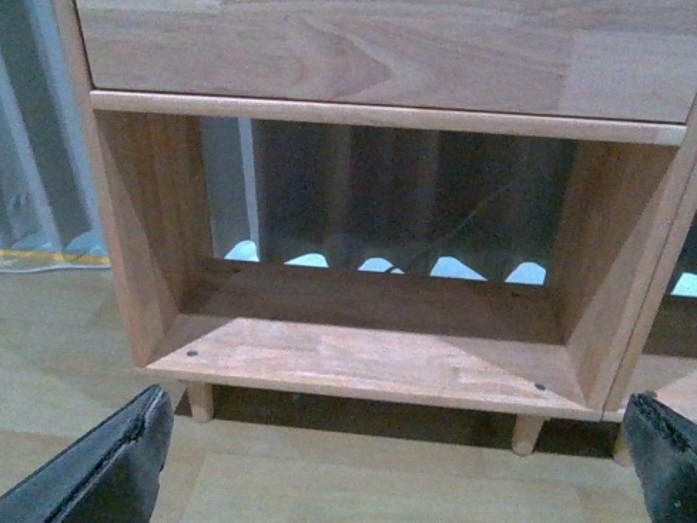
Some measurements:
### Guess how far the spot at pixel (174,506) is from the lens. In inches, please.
Roughly 27.5 inches.

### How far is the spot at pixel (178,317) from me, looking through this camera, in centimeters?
It's roughly 80.8 centimeters from the lens.

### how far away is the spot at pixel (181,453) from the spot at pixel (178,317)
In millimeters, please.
Somewhere around 192 millimeters.

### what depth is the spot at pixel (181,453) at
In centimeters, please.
About 77.9 centimeters.

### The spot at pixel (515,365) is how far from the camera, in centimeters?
Roughly 73.7 centimeters from the viewpoint.

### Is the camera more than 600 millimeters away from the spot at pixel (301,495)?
Yep

